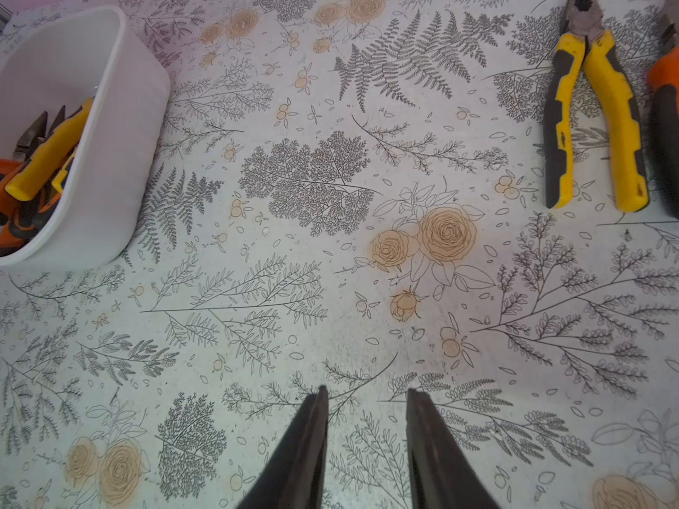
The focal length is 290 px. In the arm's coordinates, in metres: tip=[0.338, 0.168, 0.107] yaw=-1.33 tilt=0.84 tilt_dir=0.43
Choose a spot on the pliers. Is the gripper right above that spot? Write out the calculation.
Pliers: at (676, 75)
Spot straight below the gripper: (395, 390)
Offset right in the image ~ 0.184 m
Offset up in the image ~ 0.171 m
Image right, in the arm's axes = (cos(yaw), sin(yaw)) = (cos(-1.33), sin(-1.33)) = (0.238, -0.971)
Image up, in the arm's axes = (-sin(yaw), cos(yaw)) = (0.971, 0.238)
Move = offset right * image right + offset up * image up = 0.184 * (0.238, -0.971) + 0.171 * (0.971, 0.238) = (0.210, -0.138) m
Goal = tip + move = (0.338, 0.168) + (0.210, -0.138) = (0.548, 0.030) m
Length of the move = sqrt(0.210**2 + (-0.138)**2) = 0.251 m
Lined up (within 0.02 m)? 0.251 >= 0.02, so no
